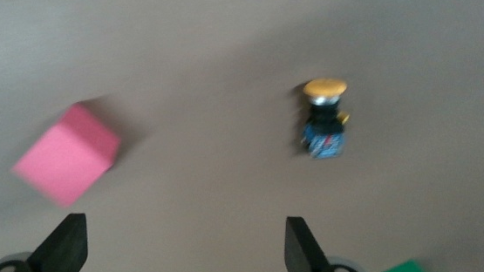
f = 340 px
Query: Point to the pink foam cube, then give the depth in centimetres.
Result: x=67, y=166, 29 cm
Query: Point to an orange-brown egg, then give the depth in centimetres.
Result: Not found
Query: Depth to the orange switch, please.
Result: Not in this picture
